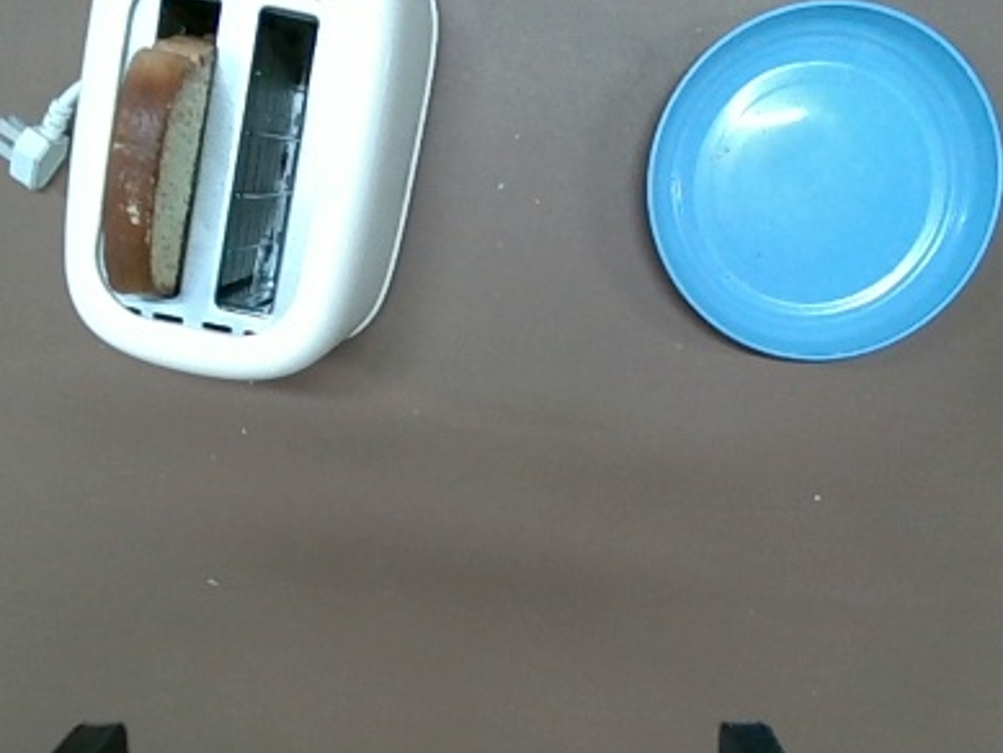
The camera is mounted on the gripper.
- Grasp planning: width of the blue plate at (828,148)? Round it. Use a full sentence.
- The breadth of the blue plate at (828,148) is about 8 inches.
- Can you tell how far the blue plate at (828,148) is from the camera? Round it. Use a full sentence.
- Looking through the camera, the blue plate at (828,148) is about 22 inches away.
